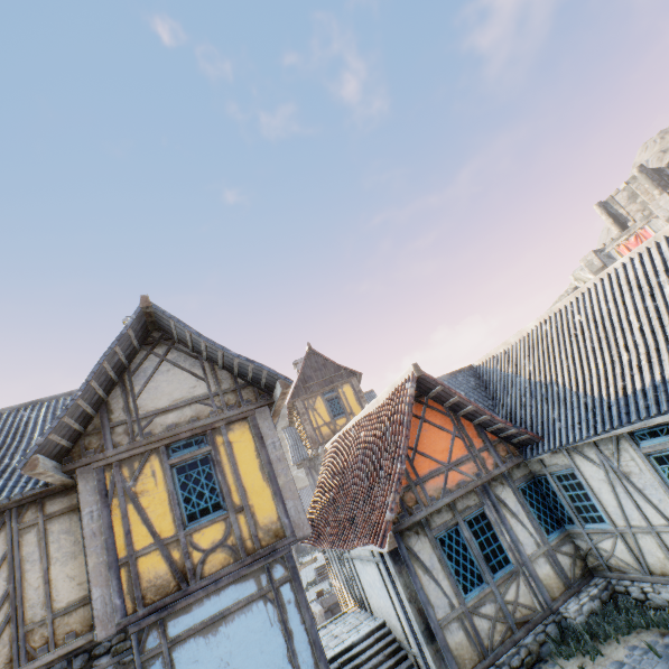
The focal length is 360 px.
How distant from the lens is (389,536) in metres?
6.78

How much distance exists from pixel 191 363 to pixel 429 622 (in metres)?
7.67

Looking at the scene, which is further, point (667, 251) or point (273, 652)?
point (667, 251)

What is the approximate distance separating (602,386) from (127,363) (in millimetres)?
10587

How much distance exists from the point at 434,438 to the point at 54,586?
27.6ft

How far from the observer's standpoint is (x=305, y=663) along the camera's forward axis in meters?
6.74

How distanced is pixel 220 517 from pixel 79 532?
9.76 feet

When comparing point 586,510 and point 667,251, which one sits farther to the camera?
point 586,510

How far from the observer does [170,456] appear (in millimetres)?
7864

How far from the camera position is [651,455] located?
22.8 feet

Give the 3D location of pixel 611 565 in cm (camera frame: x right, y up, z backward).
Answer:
(626, -523, -822)

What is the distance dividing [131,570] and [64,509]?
2.24 metres

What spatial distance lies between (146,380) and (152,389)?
0.26 metres

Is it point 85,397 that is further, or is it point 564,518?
point 564,518

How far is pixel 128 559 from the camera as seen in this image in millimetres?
6833

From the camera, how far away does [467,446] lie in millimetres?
8866

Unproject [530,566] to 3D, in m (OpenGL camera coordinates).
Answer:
(4.52, -5.36, -8.37)

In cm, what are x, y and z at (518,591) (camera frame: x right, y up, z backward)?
(409, -573, -810)

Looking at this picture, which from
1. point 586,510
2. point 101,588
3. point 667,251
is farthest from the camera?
point 586,510

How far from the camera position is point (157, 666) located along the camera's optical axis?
20.4 feet

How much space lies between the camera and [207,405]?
8513 mm

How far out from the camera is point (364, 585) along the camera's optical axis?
9.59m

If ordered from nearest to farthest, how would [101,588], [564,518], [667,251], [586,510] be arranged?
1. [101,588]
2. [667,251]
3. [586,510]
4. [564,518]
